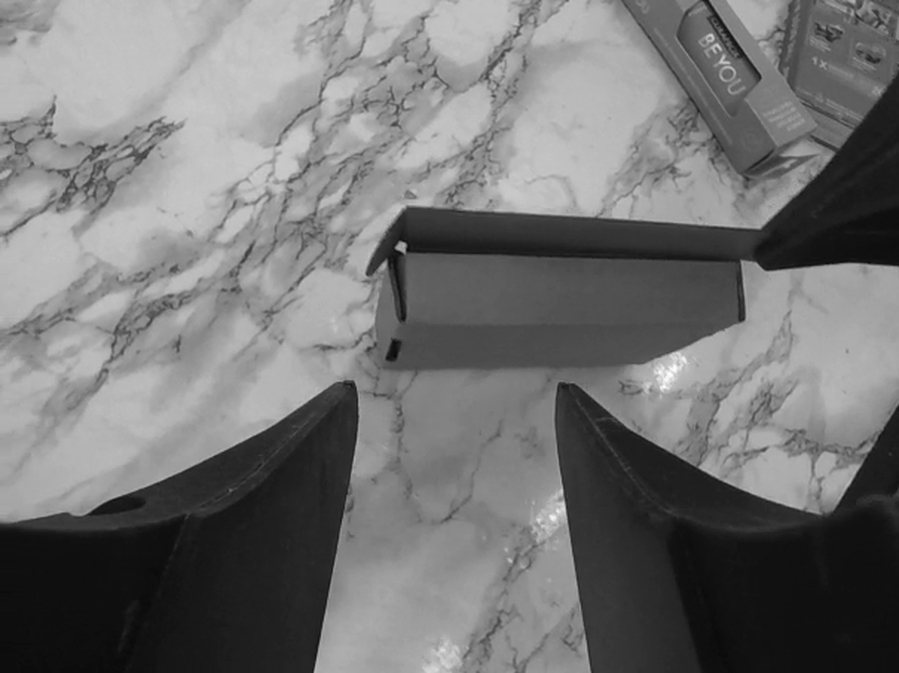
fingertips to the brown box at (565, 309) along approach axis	51 mm
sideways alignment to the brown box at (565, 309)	36 mm to the right
